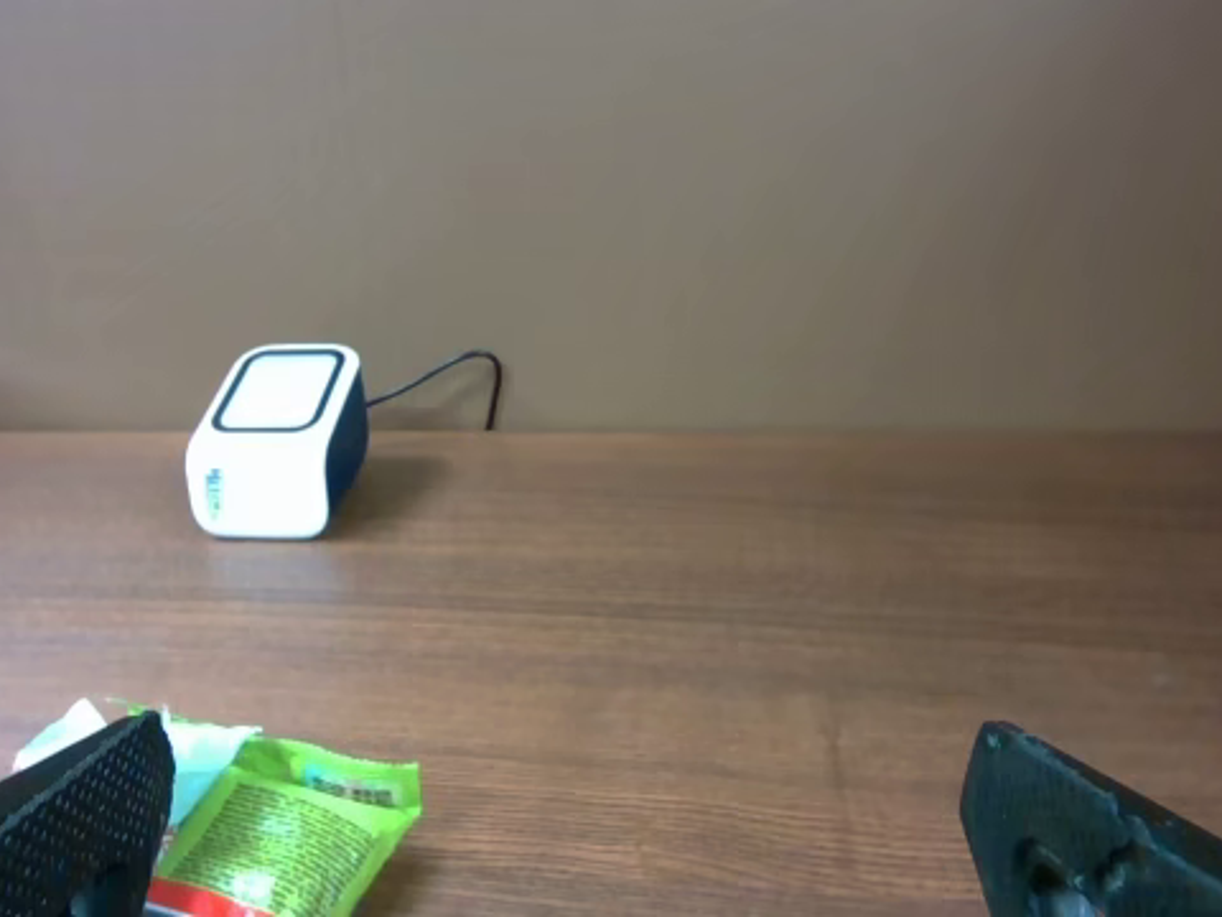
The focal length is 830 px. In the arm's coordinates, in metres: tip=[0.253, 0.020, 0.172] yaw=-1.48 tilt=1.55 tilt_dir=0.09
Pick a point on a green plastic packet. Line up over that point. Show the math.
Green plastic packet: at (301, 818)
Where the gripper would land: below the image
Gap right in the image ≈ -0.093 m
Gap up in the image ≈ 0.120 m
Image right, in the arm's axes = (cos(yaw), sin(yaw)) = (cos(-1.48), sin(-1.48)) = (0.091, -0.996)
Image up, in the arm's axes = (-sin(yaw), cos(yaw)) = (0.996, 0.091)
Move = gap right × image right + gap up × image up = -0.093 × (0.091, -0.996) + 0.120 × (0.996, 0.091) = (0.111, 0.104) m
New position = tip + move = (0.253, 0.020) + (0.111, 0.104) = (0.364, 0.124) m
Distance to move = √(0.111² + 0.104²) = 0.152 m
Already lined up (within 0.02 m)? 0.152 ≥ 0.02, so no
